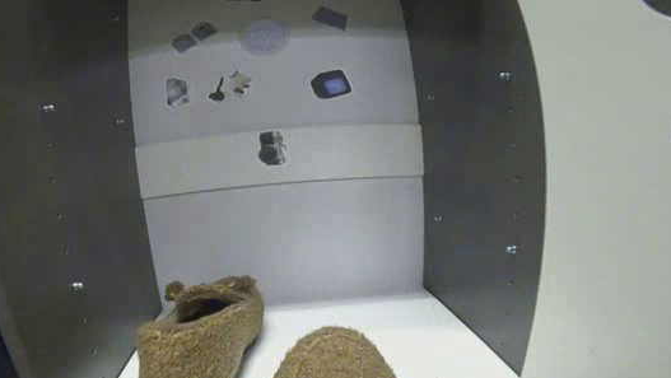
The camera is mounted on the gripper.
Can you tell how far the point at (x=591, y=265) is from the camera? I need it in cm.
19.4

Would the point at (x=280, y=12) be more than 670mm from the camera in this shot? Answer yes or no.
No

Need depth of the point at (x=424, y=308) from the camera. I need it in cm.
42.3

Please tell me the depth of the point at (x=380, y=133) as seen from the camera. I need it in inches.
19.5

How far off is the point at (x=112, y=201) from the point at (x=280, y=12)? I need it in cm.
33.1

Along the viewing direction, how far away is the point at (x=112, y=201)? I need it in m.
0.366

